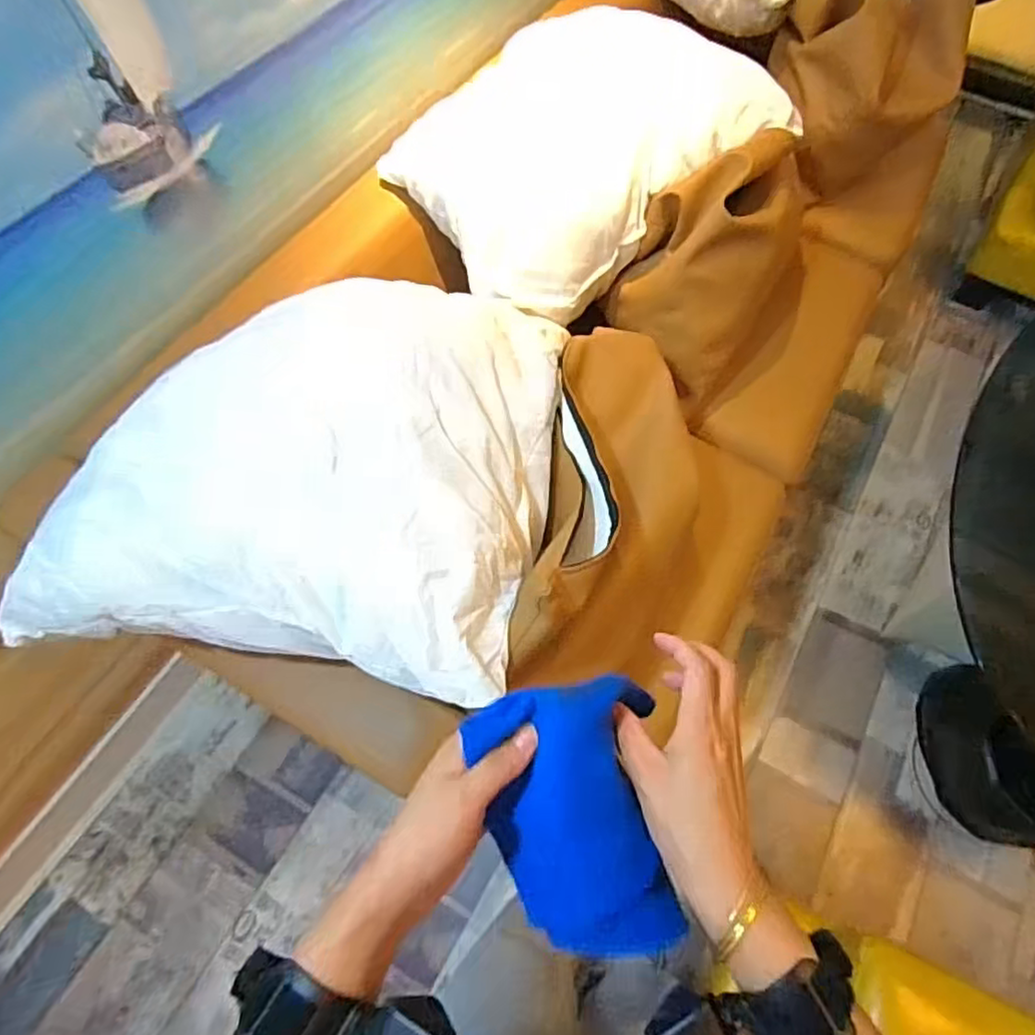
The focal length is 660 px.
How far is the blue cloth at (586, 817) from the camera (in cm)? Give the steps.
Opposite edges: (552, 685), (592, 962)
Physical size ≈ 15.6 cm
Size in pixels = √((592 - 552)² + (962 - 685)²) = 280 px
Distance = focal length · physical size / size in pixels = 660 · 15.6 / 280 = 36.8 cm
